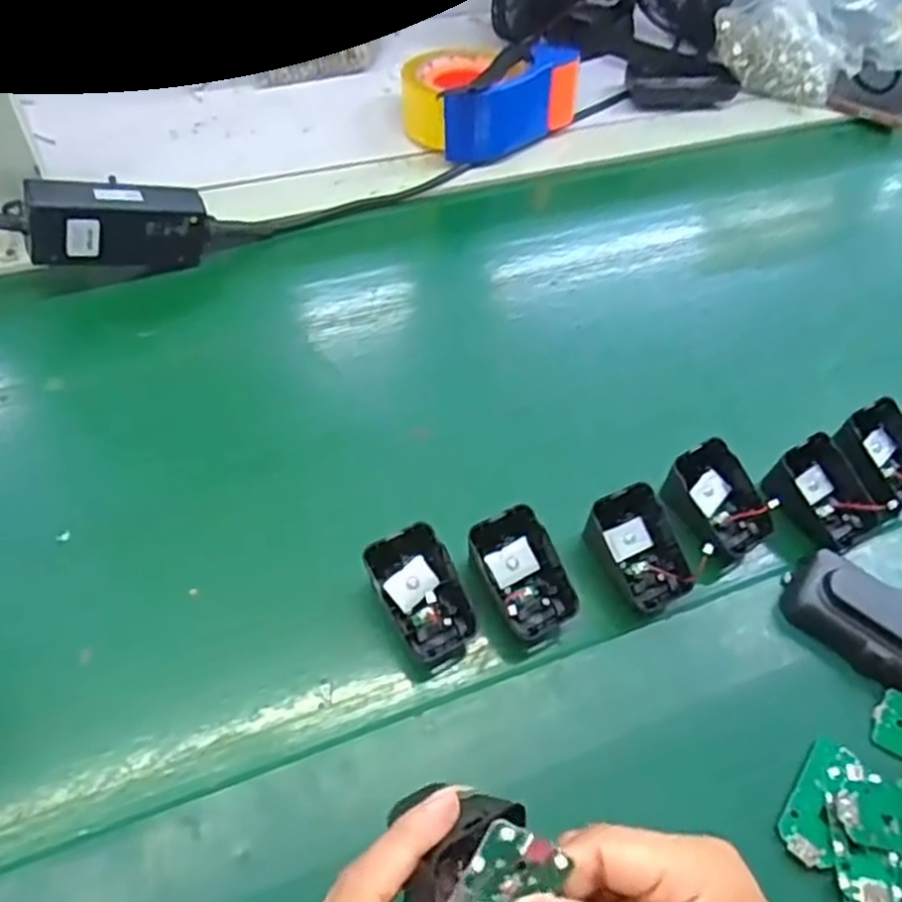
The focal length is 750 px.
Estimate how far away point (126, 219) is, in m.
0.516
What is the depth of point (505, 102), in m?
0.640
